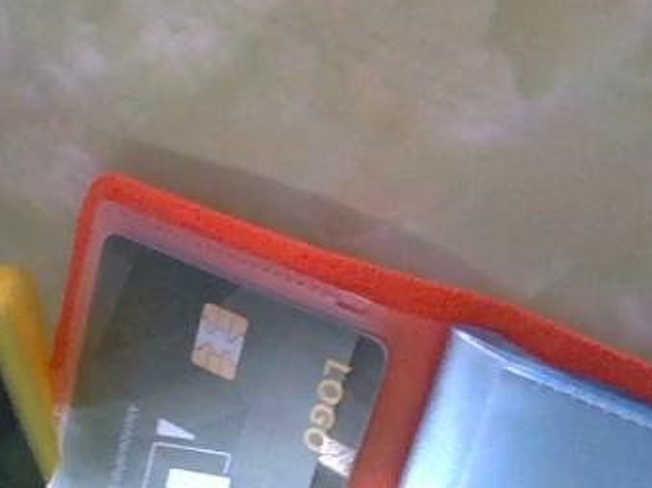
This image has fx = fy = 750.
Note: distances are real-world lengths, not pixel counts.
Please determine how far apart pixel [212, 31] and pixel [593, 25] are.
63 millimeters.
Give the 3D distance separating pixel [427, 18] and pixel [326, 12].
17 millimeters.
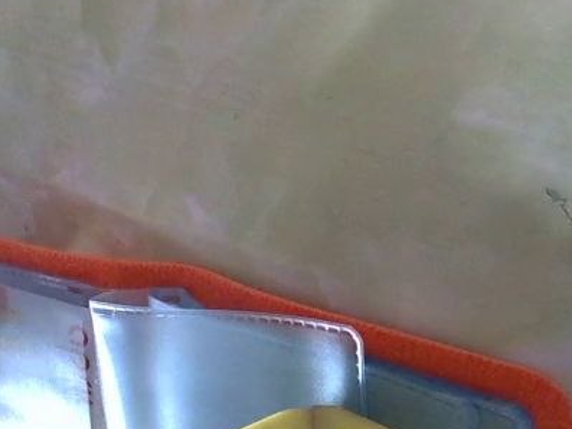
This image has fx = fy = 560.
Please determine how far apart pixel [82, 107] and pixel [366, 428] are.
87 millimeters.
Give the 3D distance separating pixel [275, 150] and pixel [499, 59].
39 millimeters.
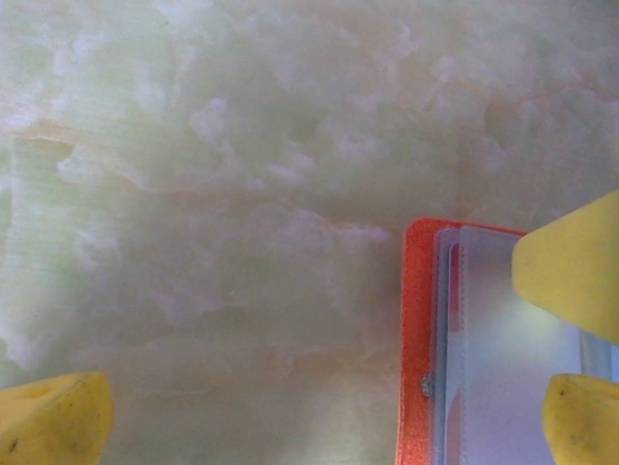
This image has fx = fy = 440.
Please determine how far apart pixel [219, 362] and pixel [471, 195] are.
107 millimeters.
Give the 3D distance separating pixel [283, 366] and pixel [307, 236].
42 millimeters.
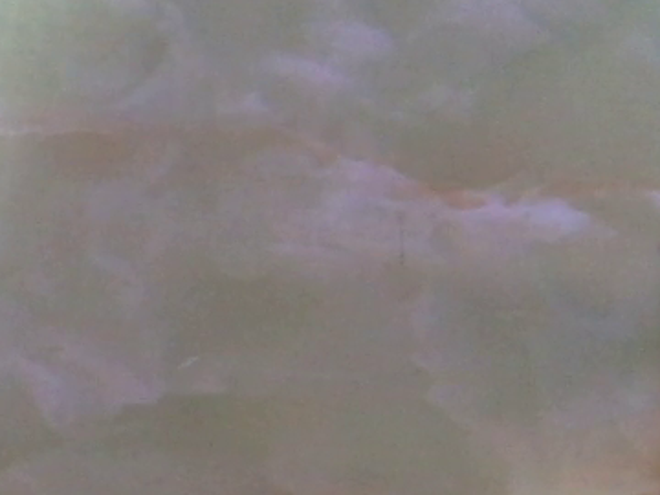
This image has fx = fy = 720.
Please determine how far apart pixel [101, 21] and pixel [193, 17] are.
13 millimeters.
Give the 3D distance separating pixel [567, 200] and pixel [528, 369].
23 millimeters.
